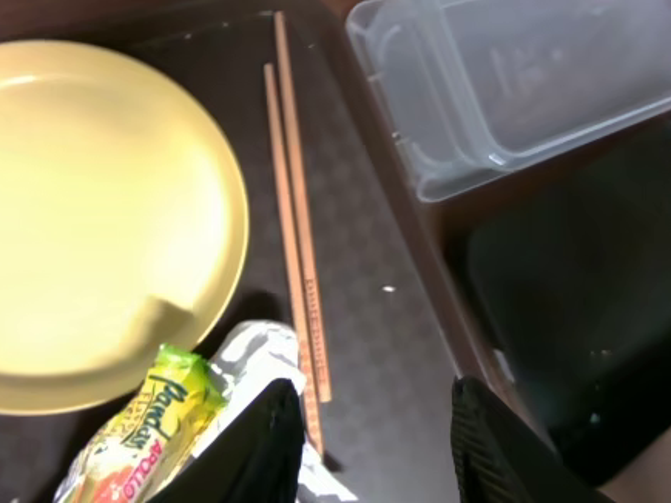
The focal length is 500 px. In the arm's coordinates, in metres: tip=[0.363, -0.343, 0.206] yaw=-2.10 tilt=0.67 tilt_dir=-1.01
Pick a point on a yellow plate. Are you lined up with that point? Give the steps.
Yellow plate: pixel (62, 212)
Spot straight below the gripper: (247, 328)
Offset right in the picture ≈ -0.094 m
Offset up in the picture ≈ 0.058 m
Picture right, in the arm's axes = (cos(yaw), sin(yaw)) = (cos(-2.10), sin(-2.10)) = (-0.505, -0.863)
Picture up, in the arm's axes = (-sin(yaw), cos(yaw)) = (0.863, -0.505)
Move = offset right * picture right + offset up * picture up = -0.094 * (-0.505, -0.863) + 0.058 * (0.863, -0.505) = (0.098, 0.052) m
Goal = tip + move = (0.363, -0.343) + (0.098, 0.052) = (0.461, -0.291) m
Distance to move = sqrt(0.098^2 + 0.052^2) = 0.111 m
Lined up (within 0.02 m)? 0.111 >= 0.02, so no
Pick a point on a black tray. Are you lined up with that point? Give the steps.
Black tray: pixel (634, 280)
Spot straight below the gripper: (247, 328)
Offset right in the picture ≈ 0.289 m
Offset up in the picture ≈ 0.031 m
Picture right, in the arm's axes = (cos(yaw), sin(yaw)) = (cos(-2.10), sin(-2.10)) = (-0.505, -0.863)
Picture up, in the arm's axes = (-sin(yaw), cos(yaw)) = (0.863, -0.505)
Move = offset right * picture right + offset up * picture up = 0.289 * (-0.505, -0.863) + 0.031 * (0.863, -0.505) = (-0.119, -0.265) m
Goal = tip + move = (0.363, -0.343) + (-0.119, -0.265) = (0.244, -0.608) m
Distance to move = sqrt((-0.119)^2 + (-0.265)^2) = 0.290 m
Lined up (within 0.02 m)? 0.290 >= 0.02, so no
